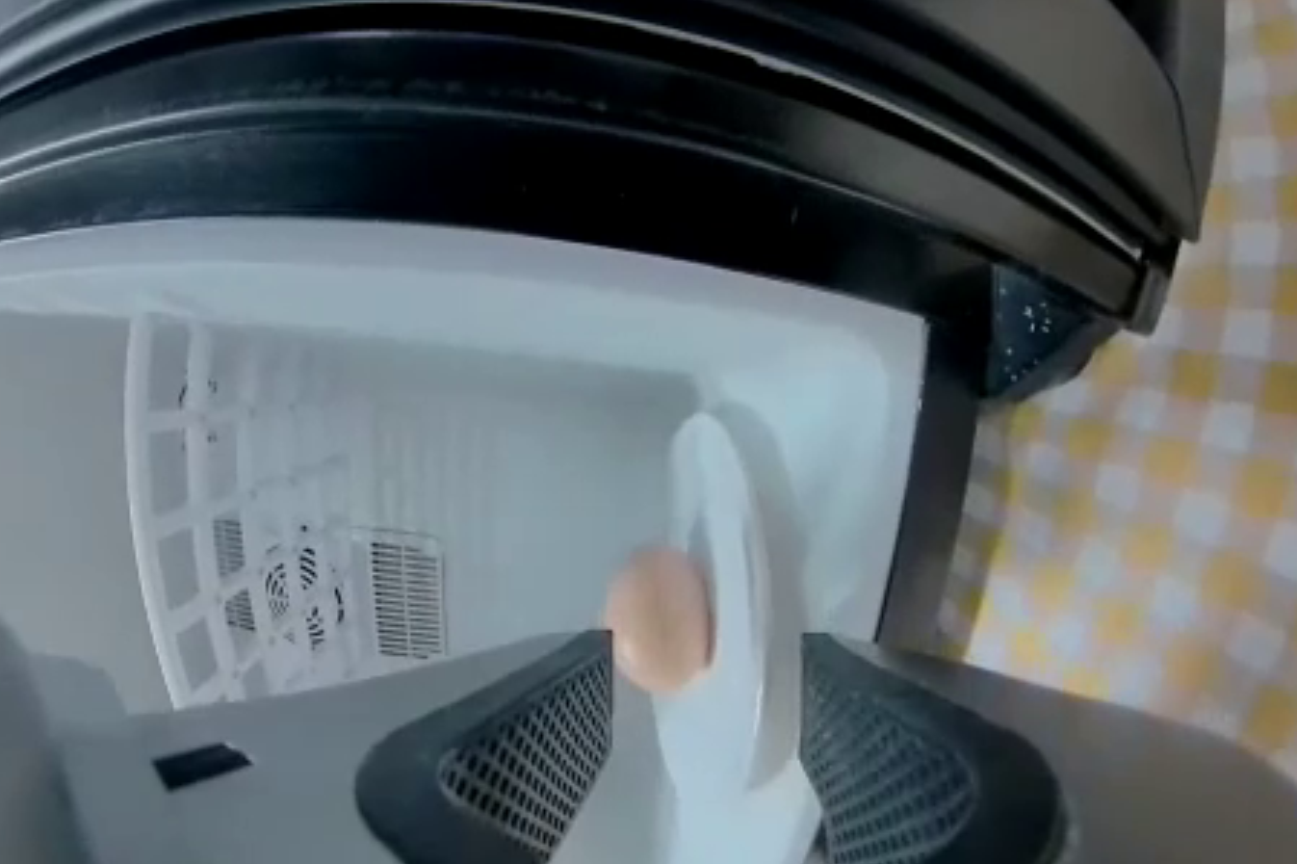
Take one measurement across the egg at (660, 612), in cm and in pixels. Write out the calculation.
Physical span ≈ 5.5 cm
Edge pixels: (660, 547), (660, 692)
Span in the image = 692 - 547 = 145 px
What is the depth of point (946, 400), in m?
0.094
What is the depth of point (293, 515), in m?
0.170
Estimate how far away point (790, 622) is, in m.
0.110
